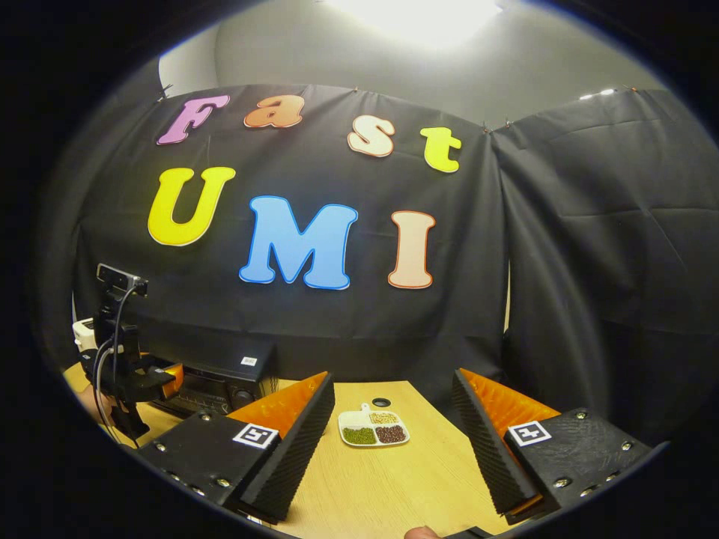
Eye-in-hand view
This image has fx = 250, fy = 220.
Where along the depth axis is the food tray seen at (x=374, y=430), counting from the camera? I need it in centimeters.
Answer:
Depth: 42.8 cm.
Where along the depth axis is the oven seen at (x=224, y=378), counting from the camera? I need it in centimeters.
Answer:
Depth: 34.0 cm.
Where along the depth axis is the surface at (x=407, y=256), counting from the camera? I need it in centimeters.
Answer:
Depth: 80.3 cm.
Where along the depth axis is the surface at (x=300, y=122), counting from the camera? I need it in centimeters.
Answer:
Depth: 77.2 cm.
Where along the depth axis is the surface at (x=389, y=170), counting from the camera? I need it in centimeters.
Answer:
Depth: 83.5 cm.
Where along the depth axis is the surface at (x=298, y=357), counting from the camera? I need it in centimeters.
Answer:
Depth: 70.3 cm.
